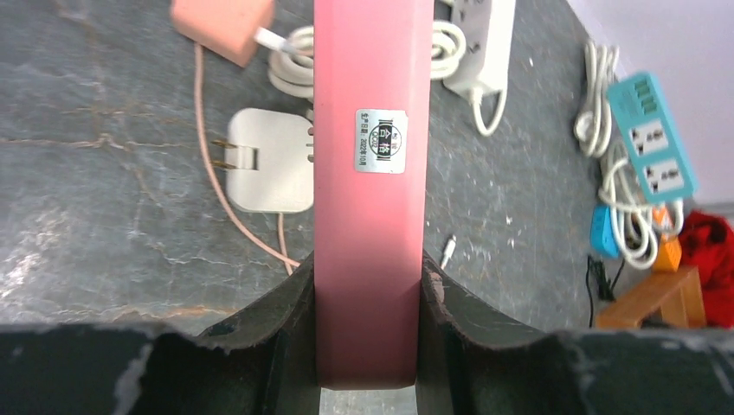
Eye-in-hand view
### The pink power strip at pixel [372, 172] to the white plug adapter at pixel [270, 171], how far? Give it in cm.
15.1 cm

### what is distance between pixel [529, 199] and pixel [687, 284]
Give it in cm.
40.5 cm

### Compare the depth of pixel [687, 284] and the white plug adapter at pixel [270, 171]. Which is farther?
pixel [687, 284]

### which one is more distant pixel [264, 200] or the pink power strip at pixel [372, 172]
pixel [264, 200]

